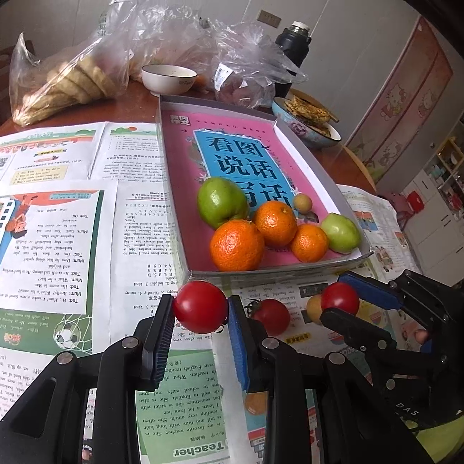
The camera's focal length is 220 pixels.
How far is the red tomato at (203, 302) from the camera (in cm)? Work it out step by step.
Real size ~ 2.8 cm
Endpoints: (187, 329), (214, 285)
Size in pixels = sqrt((214 - 187)**2 + (329 - 285)**2) = 52 px
Distance from the camera = focal length * real size / size in pixels = 220 * 2.8 / 52 = 11.8 cm
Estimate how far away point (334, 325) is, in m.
0.123
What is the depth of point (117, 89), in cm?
31.1
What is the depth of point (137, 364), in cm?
7.2
